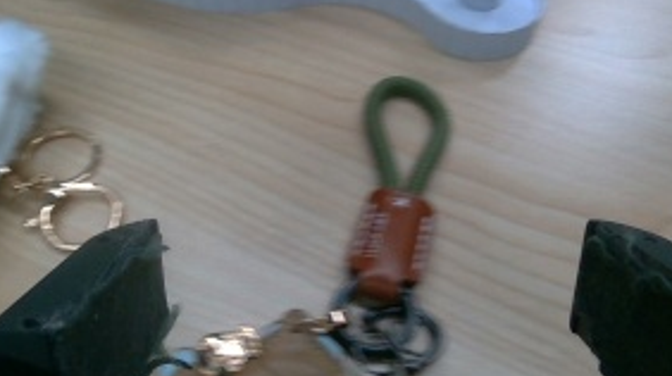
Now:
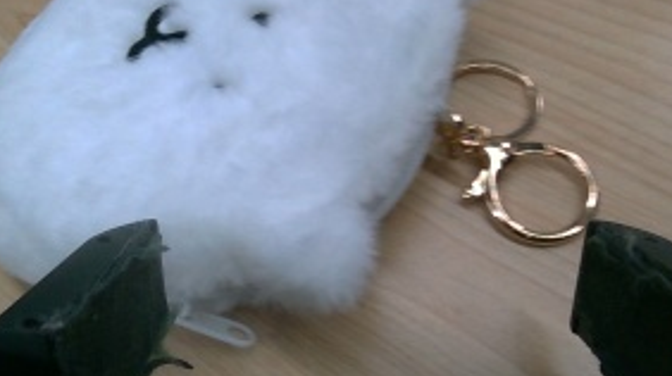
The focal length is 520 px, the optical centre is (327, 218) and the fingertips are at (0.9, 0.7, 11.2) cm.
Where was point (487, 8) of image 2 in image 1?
[81, 90]
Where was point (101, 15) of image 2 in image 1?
out of view
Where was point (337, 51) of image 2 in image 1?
out of view
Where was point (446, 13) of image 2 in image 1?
out of view
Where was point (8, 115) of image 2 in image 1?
out of view
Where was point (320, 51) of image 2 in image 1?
out of view
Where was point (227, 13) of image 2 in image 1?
out of view
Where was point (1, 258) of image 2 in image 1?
out of view
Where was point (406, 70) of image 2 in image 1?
out of view
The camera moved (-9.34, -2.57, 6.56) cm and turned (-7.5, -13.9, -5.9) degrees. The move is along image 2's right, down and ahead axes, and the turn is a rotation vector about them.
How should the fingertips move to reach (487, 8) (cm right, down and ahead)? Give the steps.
In image 1: (81, 90)
Lens distortion: small
Corrected for the turn = (81, 90) rotated by (7.5, 13.9, 5.9) degrees = (232, 10)
Shift in x = 232 − 487 = -255 px
Pixels from centre = 232 − 327 = -95 px
Depth = (focal length × move right − pixels from centre × move ahead) ÷ shift = (520 × (-9.34) − (-95) × 6.56) ÷ (-255) = (-4856.8 − (-623.2)) ÷ (-255) = -4233.6 ÷ (-255) = 16.6 cm
Right of the camera = (x − centre x) × depth ÷ focal length = (487 − 327) × 16.6 ÷ 520 = 5.1 cm
Down from the camera = (y − centre y) × depth ÷ focal length = (8 − 218) × 16.6 ÷ 520 = -6.7 cm
From the fingertips = (right, down, depth) − fingertips = (5.1, -6.7, 16.6) − (0.9, 0.7, 11.2) = (4.2, -7.4, 5.4) cm
Would the fingertips close on that exact spot? no
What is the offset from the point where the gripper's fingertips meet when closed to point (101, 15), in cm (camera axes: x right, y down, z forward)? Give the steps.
In image 1: out of view, so can't triangulate
Depth ≈ 13.8 cm
Right of the camera = (x − centre x) × depth ÷ focal length = (101 − 327) × 13.8 ÷ 520 = -6.0 cm
Down from the camera = (y − centre y) × depth ÷ focal length = (15 − 218) × 13.8 ÷ 520 = -5.4 cm
From the fingertips = (right, down, depth) − fingertips = (-6.0, -5.4, 13.8) − (0.9, 0.7, 11.2) = (-6.9, -6.1, 2.6) cm
Would the fingertips close on that exact spot? no
